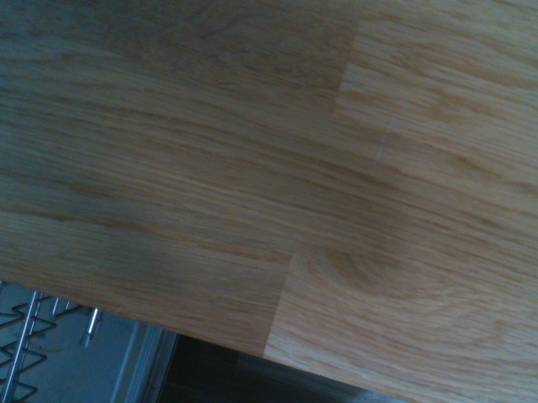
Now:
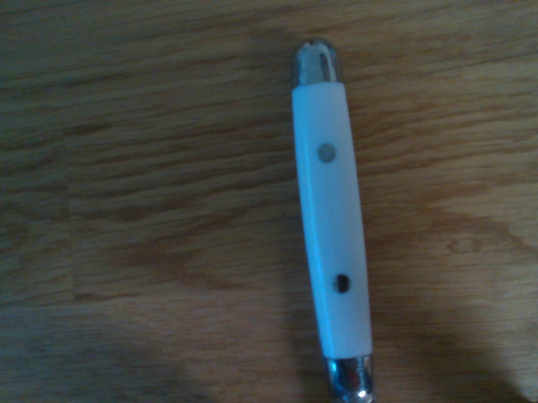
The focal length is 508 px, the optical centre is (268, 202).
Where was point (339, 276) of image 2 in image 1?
out of view
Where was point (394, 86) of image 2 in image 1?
out of view
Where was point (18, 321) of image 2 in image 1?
out of view
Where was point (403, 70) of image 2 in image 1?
out of view
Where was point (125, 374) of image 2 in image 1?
out of view
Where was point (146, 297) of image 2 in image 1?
out of view
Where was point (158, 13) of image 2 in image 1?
out of view
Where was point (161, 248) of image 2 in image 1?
out of view
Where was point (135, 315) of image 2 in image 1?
out of view
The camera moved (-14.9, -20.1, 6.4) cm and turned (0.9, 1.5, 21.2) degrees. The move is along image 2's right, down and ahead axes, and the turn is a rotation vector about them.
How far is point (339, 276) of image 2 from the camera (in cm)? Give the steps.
Match in image 1: out of view, so can't triangulate
Depth by eye ≈ 13.2 cm
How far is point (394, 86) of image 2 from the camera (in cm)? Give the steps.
Match in image 1: out of view, so can't triangulate
Depth by eye ≈ 14.8 cm
